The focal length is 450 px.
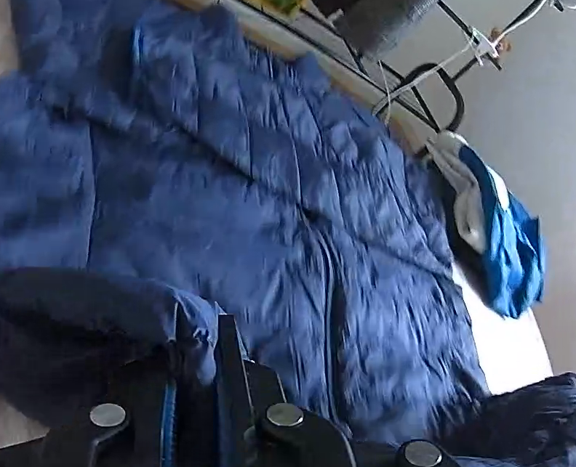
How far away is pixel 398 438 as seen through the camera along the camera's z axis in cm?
32.0

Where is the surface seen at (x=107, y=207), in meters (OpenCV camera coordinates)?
(-0.115, -0.017, 0.269)

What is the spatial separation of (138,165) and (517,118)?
5.341 ft

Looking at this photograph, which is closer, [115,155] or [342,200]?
[115,155]

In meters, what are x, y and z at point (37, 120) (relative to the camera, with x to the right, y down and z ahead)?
(-0.168, -0.077, 0.261)

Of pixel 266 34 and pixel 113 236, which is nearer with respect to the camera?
pixel 113 236

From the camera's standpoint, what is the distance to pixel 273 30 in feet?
4.400

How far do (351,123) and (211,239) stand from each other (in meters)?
0.356

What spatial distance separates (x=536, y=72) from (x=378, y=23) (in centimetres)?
97.7

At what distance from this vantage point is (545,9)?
4.730 feet

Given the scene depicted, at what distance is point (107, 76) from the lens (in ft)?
1.072

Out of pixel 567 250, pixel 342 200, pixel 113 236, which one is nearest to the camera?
pixel 113 236

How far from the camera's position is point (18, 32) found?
11.56 inches

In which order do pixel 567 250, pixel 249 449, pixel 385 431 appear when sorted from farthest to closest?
pixel 567 250 > pixel 385 431 > pixel 249 449

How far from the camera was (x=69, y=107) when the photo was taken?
0.284 metres

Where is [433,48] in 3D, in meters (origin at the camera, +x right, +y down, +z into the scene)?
(0.593, -0.695, 1.565)

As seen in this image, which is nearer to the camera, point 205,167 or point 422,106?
point 205,167

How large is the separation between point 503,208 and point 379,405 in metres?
0.464

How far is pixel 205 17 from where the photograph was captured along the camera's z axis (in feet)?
1.671

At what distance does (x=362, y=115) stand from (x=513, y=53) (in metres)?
1.369

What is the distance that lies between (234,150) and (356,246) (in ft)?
0.500

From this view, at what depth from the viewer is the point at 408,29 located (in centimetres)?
92.4

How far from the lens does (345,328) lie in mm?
353
